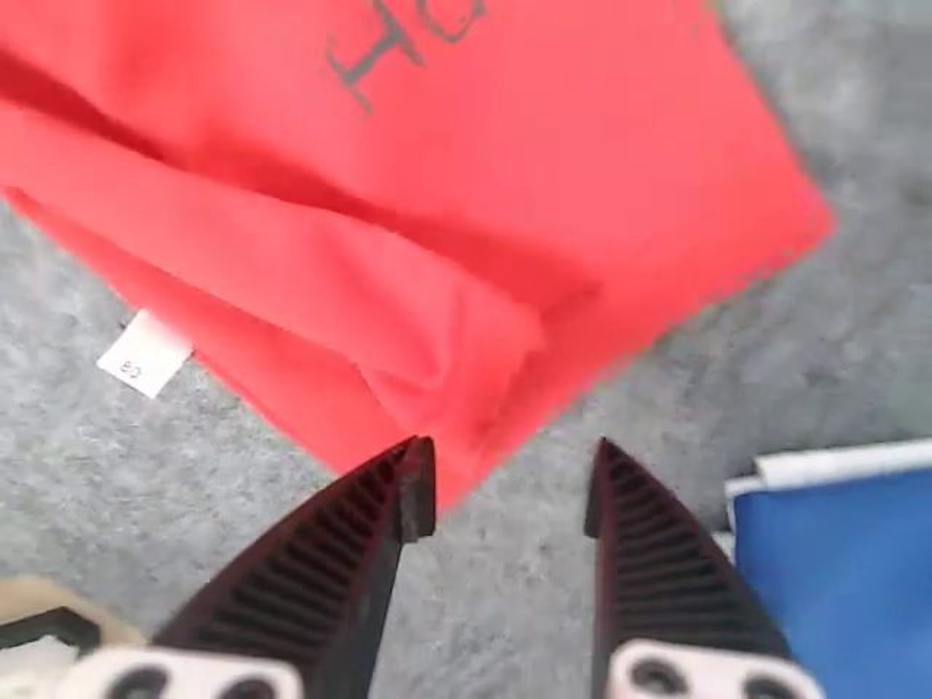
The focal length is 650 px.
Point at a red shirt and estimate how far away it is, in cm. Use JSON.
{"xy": [437, 190], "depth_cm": 15.6}
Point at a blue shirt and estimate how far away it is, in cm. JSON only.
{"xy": [845, 568], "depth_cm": 17.0}
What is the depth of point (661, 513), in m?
0.105
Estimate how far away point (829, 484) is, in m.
0.176
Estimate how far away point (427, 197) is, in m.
0.157
